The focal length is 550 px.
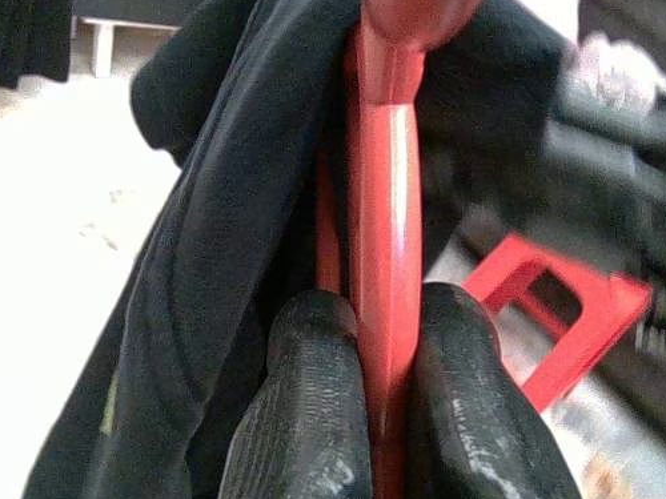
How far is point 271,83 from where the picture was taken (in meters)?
0.092

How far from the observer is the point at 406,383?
0.237 ft

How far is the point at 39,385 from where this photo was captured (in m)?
0.839

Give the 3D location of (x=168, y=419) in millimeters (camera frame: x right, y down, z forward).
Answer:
(-39, 41, 127)

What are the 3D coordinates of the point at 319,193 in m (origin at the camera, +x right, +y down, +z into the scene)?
(-0.003, -0.011, 0.106)

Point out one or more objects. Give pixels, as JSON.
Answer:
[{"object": "red hanger", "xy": [385, 216]}]

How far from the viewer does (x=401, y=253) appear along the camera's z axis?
0.238 ft

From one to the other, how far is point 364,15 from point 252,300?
6.9cm

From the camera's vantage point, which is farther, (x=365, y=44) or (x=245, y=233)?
(x=245, y=233)

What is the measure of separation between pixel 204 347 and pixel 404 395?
0.058 meters

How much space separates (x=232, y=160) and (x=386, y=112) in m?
0.035

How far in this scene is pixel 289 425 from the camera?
5.9cm

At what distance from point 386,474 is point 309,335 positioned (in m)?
0.021

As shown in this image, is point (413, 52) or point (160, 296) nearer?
point (413, 52)

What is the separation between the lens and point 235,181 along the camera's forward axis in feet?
0.332

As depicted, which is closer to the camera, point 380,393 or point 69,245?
point 380,393

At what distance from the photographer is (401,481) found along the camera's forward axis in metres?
0.071

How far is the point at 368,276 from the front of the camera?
0.074 m
